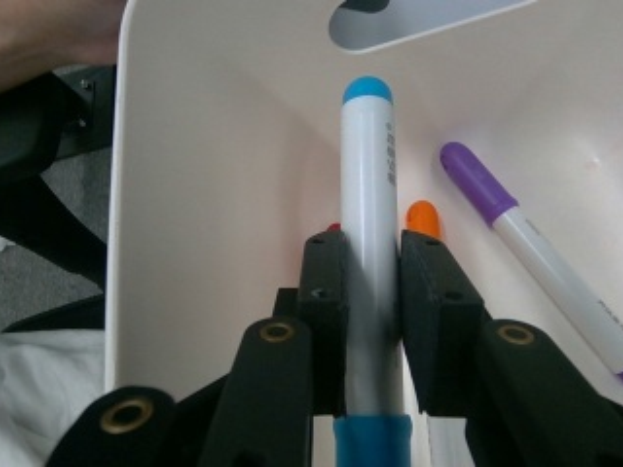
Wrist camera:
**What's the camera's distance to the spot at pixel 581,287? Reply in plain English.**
Looks like 17.9 cm.

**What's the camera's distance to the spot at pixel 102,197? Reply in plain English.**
Looks like 115.9 cm.

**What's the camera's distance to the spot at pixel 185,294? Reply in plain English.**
Looks like 10.0 cm.

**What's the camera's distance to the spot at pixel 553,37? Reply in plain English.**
Looks like 16.4 cm.

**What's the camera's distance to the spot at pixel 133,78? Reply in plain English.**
Looks like 9.9 cm.

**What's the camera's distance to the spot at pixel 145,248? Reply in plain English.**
Looks like 8.9 cm.

